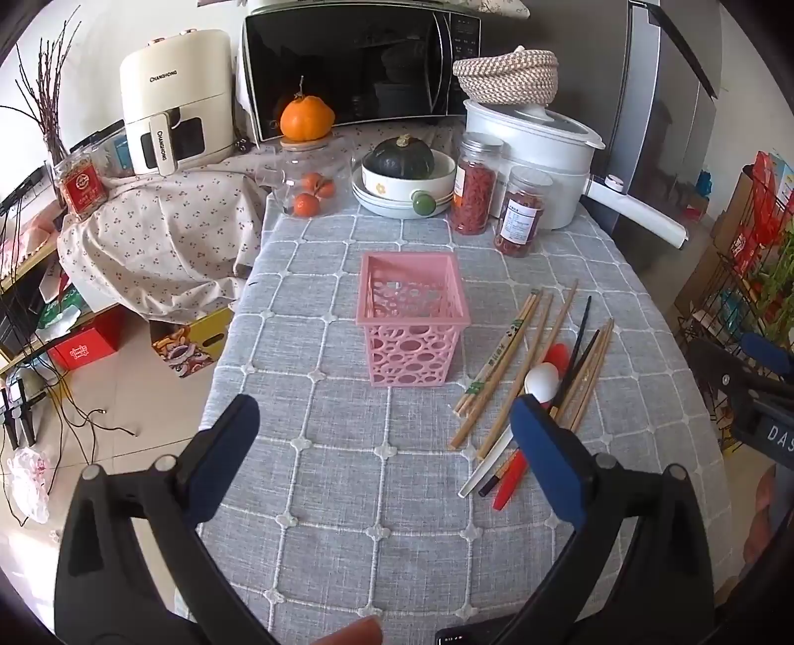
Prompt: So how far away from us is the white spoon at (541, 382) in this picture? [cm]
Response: Depth: 25.3 cm.

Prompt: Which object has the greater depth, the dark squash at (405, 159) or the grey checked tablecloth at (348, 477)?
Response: The dark squash, by depth.

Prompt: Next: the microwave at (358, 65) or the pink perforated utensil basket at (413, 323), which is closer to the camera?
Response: the pink perforated utensil basket

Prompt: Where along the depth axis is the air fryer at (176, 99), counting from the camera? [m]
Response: Somewhere near 0.342 m.

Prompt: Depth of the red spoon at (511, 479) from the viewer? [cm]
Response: 20.1 cm or so.

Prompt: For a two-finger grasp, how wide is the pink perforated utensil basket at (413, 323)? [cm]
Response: Looks like 7.6 cm.

